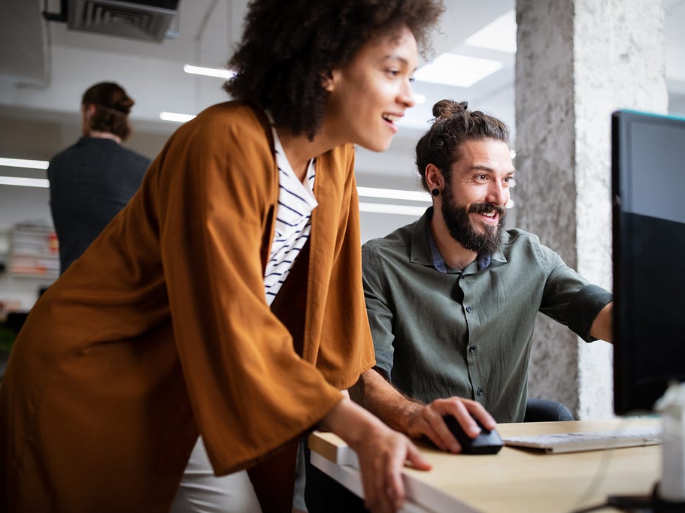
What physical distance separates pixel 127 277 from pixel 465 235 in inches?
34.0

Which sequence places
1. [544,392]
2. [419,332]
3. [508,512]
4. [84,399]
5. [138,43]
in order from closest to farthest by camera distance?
[508,512], [84,399], [419,332], [544,392], [138,43]

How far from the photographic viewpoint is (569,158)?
2.57 meters

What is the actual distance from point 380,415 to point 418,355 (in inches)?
15.5

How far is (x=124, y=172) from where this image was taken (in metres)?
2.67

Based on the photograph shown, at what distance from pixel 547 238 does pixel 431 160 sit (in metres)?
1.07

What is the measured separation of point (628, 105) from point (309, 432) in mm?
2334

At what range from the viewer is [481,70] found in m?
7.44

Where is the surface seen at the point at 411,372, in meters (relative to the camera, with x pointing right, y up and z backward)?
(0.16, -0.27, -1.50)

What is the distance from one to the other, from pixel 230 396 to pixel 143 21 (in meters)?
3.78

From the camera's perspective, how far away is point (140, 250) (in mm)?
1030

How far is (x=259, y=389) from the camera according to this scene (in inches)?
31.9

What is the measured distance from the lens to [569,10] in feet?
8.61

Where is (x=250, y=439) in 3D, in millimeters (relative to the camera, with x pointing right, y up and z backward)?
(-114, -227, -816)

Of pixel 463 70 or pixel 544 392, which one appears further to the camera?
pixel 463 70

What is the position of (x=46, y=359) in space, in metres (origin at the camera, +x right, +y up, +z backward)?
(-0.45, -0.16, -1.01)

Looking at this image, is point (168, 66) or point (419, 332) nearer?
point (419, 332)

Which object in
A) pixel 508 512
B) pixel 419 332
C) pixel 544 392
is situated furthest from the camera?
pixel 544 392

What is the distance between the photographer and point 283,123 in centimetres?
108

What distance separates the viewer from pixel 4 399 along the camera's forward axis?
41.6 inches

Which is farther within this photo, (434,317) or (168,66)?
(168,66)

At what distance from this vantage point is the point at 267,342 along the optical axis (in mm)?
864

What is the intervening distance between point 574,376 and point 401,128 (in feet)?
21.9
